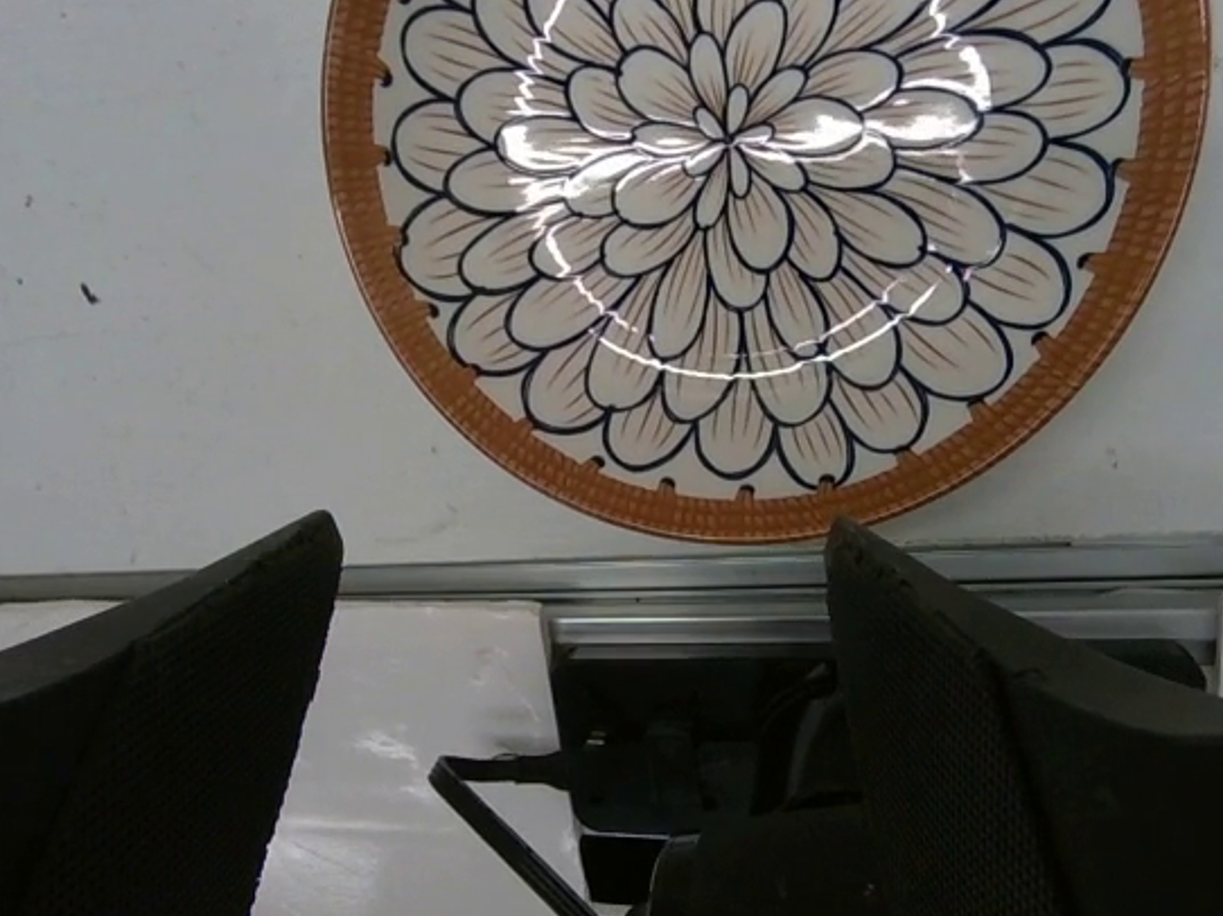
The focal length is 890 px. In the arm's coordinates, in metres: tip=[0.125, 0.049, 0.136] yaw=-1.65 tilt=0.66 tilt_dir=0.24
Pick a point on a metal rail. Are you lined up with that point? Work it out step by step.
Metal rail: at (572, 576)
Where the gripper would land if lowered vertically: (683, 398)
Error right in the image ~ -0.041 m
Error up in the image ~ -0.070 m
Image right, in the arm's axes = (cos(yaw), sin(yaw)) = (cos(-1.65), sin(-1.65)) = (-0.079, -0.997)
Image up, in the arm's axes = (-sin(yaw), cos(yaw)) = (0.997, -0.079)
Move = error right * image right + error up * image up = -0.041 * (-0.079, -0.997) + (-0.070) * (0.997, -0.079) = (-0.067, 0.046) m
Target = tip + move = (0.125, 0.049) + (-0.067, 0.046) = (0.058, 0.095) m
Length of the move = sqrt((-0.067)**2 + 0.046**2) = 0.081 m
Lined up (within 0.02 m)? 0.081 >= 0.02, so no
